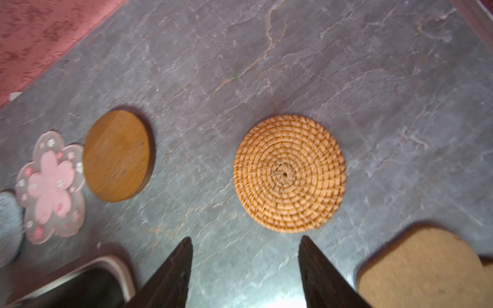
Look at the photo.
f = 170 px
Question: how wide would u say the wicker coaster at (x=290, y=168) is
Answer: Measured across, the wicker coaster at (x=290, y=168) comes to 4.2 in.

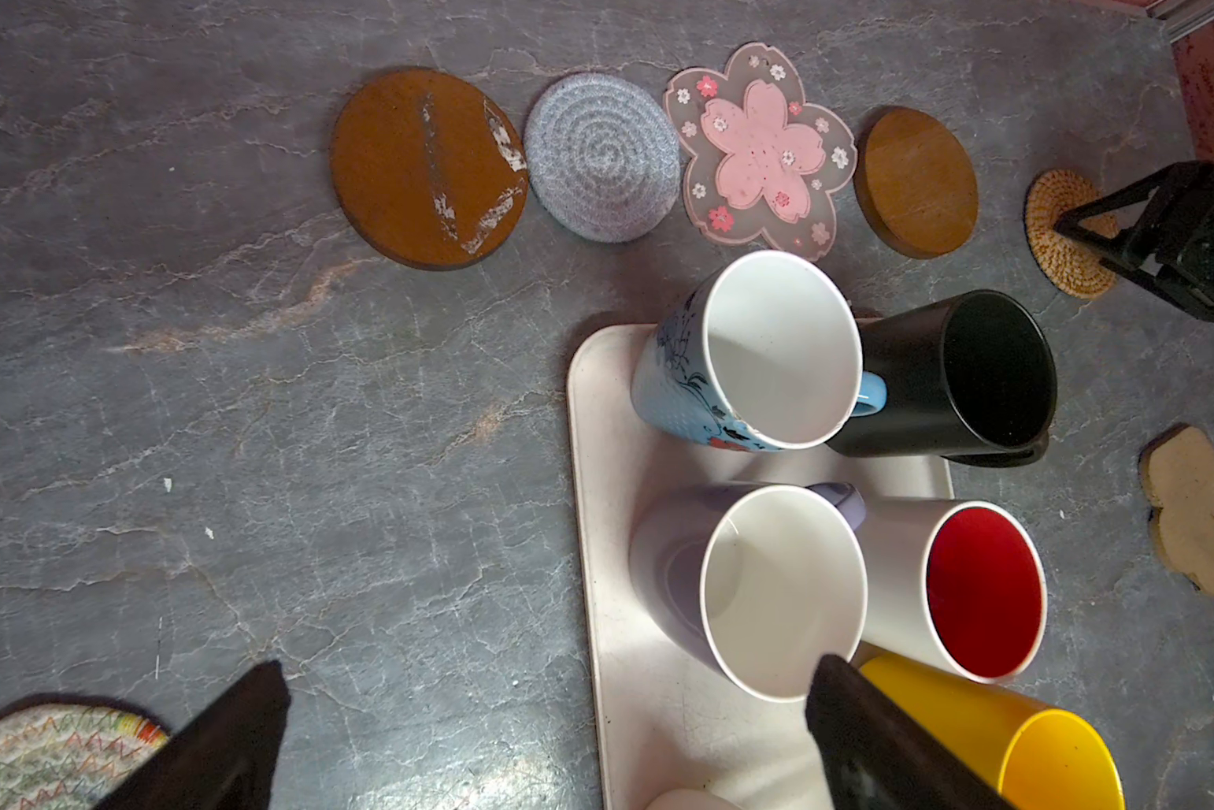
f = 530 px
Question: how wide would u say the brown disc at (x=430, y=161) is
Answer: Measured across, the brown disc at (x=430, y=161) comes to 4.3 in.

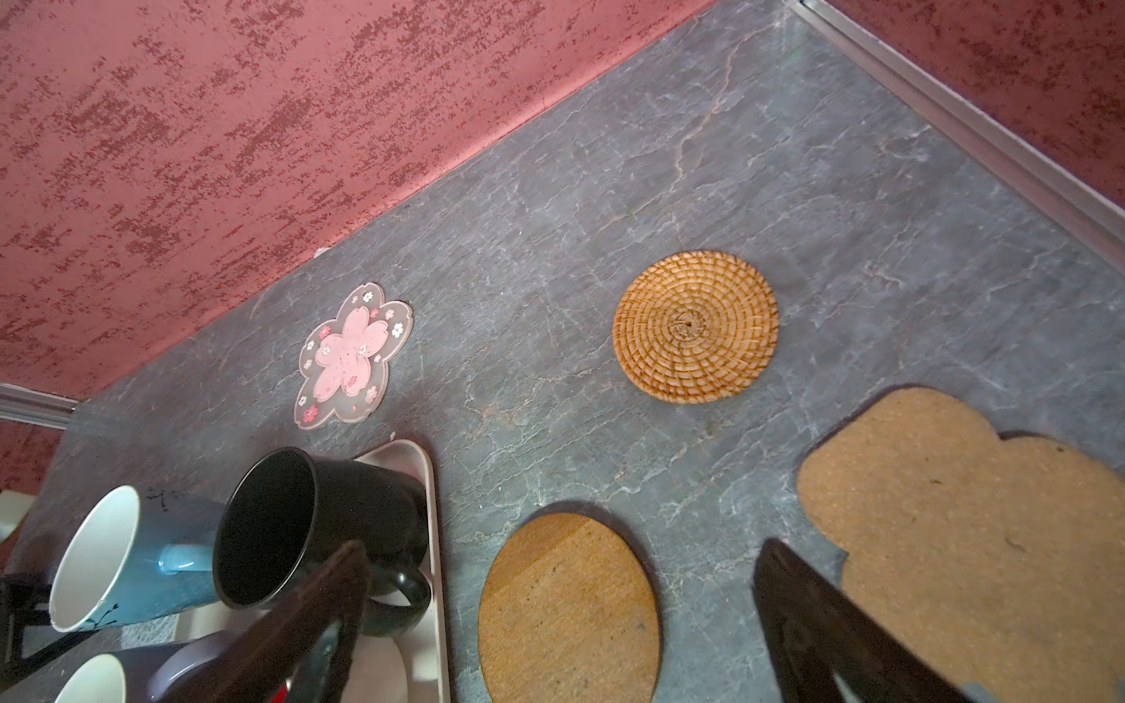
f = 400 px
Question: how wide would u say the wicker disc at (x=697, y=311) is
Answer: Measured across, the wicker disc at (x=697, y=311) comes to 4.1 in.

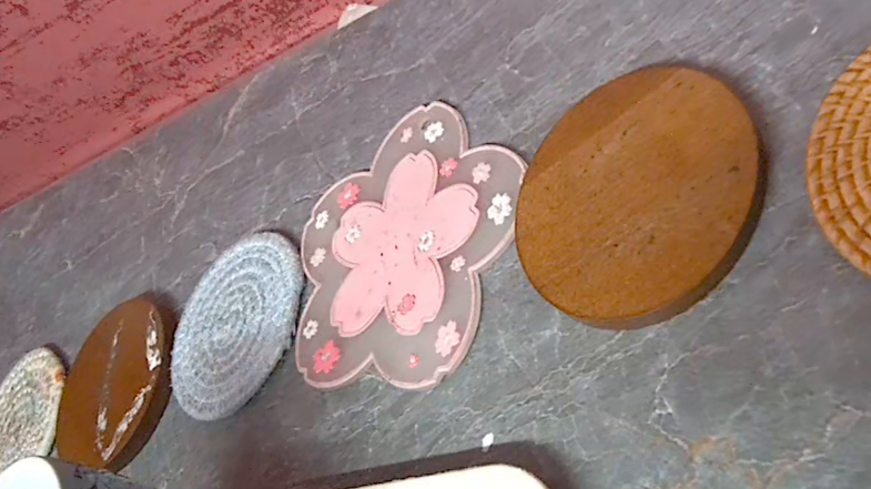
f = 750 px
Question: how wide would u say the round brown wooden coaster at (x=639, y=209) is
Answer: Measured across, the round brown wooden coaster at (x=639, y=209) comes to 4.2 in.

